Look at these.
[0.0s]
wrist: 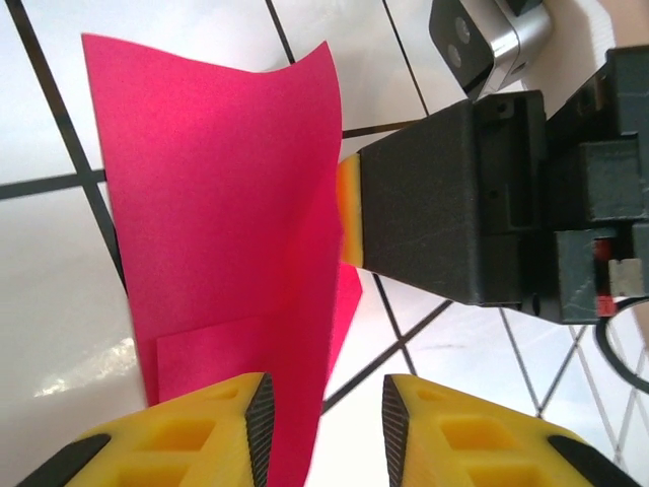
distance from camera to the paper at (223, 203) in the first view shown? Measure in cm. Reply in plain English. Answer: Somewhere near 14cm.
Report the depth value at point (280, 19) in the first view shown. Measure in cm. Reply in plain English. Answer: It's about 18cm away.
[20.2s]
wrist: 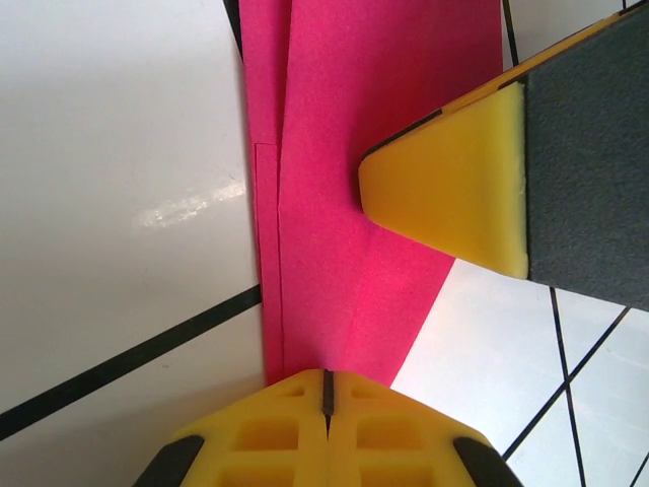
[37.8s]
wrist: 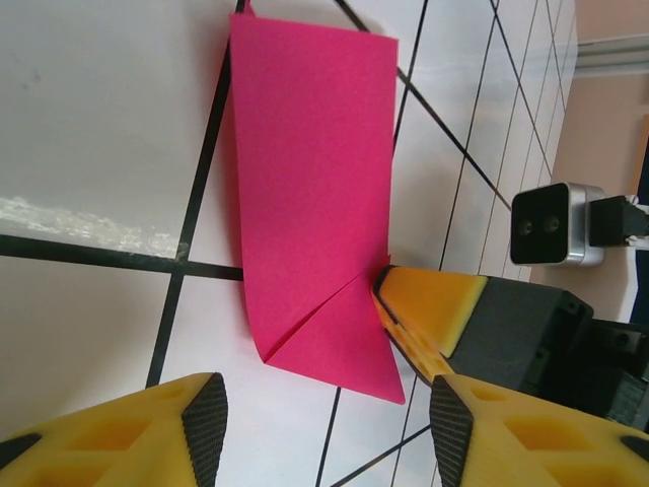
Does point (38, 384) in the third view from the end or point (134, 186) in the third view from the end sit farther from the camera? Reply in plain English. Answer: Point (134, 186) in the third view from the end sits farther back.
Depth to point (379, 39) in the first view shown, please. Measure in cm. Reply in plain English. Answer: 23cm, roughly.
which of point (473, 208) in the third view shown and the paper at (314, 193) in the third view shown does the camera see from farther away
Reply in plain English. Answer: I think point (473, 208) in the third view shown.
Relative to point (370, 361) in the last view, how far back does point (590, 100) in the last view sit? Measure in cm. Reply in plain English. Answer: Point (590, 100) in the last view sits 45cm further back.
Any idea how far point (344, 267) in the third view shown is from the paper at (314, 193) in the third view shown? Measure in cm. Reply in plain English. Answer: The distance is about 4cm.
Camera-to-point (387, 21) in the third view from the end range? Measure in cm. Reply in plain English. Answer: 24cm or so.
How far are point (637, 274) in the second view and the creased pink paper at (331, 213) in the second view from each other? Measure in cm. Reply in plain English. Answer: Around 6cm.
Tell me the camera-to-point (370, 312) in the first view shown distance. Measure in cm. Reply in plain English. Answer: Depth: 18cm.
